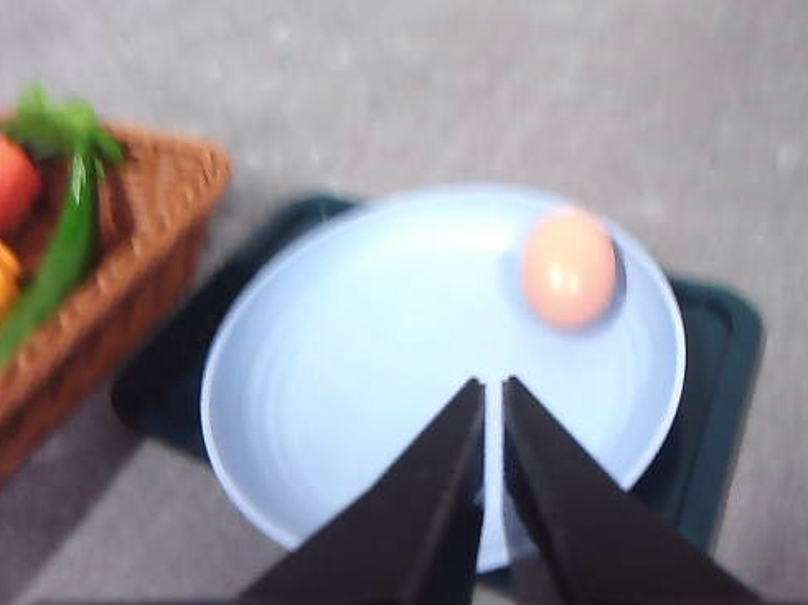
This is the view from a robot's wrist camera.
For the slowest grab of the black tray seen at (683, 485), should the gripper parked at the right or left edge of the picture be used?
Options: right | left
left
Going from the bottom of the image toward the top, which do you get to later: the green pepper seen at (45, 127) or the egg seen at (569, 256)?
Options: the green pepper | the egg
the green pepper
